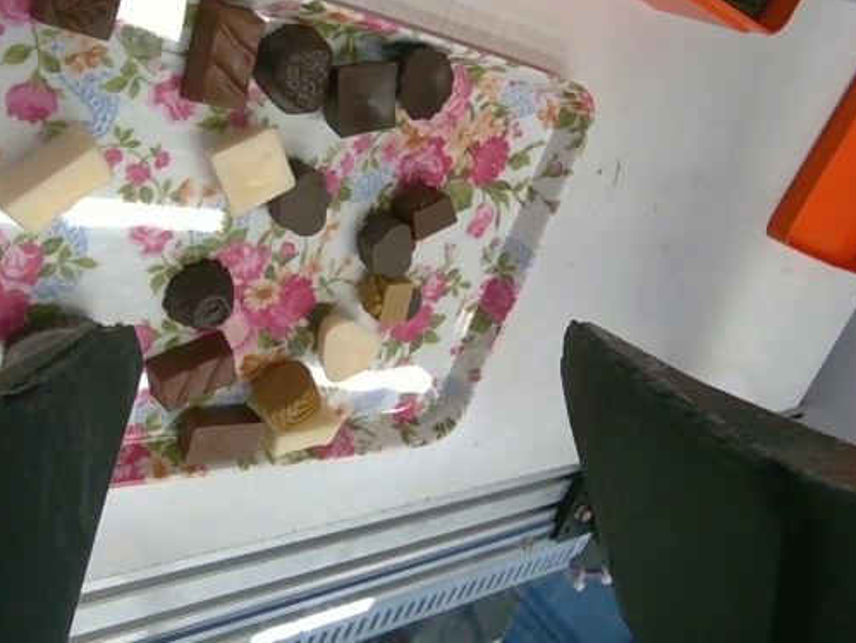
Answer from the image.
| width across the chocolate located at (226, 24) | 2.2 cm |
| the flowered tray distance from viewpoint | 23.6 cm |
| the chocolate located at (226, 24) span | 3.5 cm |
